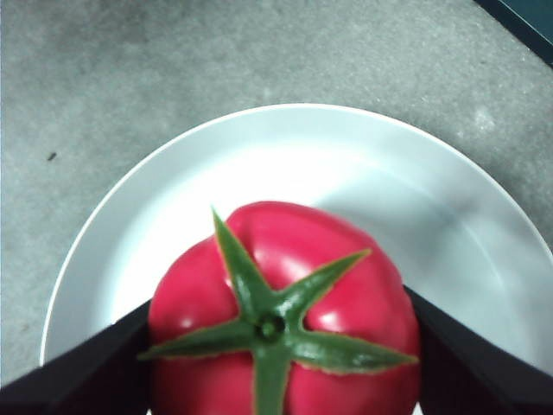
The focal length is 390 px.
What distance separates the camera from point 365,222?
151 millimetres

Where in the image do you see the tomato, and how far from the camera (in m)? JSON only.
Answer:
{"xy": [276, 286], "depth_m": 0.086}

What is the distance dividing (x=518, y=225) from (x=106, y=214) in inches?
5.95

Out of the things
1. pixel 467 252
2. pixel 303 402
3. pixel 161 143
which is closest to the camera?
pixel 303 402

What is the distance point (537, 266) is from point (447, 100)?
0.232ft

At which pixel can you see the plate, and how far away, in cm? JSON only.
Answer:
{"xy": [346, 165], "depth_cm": 15.3}

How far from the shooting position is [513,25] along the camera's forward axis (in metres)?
0.15

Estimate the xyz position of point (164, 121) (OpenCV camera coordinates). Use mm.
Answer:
(-54, -38, 176)

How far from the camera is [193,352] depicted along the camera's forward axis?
0.08m

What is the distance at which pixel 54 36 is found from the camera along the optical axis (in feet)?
0.64

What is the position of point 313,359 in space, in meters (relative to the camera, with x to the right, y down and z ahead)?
(0.006, 0.031, 0.078)

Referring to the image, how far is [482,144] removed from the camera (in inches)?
6.01

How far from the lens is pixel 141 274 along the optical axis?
0.16 m

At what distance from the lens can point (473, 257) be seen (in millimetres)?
142

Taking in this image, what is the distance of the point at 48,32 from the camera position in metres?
0.20

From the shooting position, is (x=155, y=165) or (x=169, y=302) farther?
(x=155, y=165)

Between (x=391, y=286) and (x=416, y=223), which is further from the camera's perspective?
(x=416, y=223)

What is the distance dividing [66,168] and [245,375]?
0.15 m

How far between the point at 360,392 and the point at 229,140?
4.18 inches
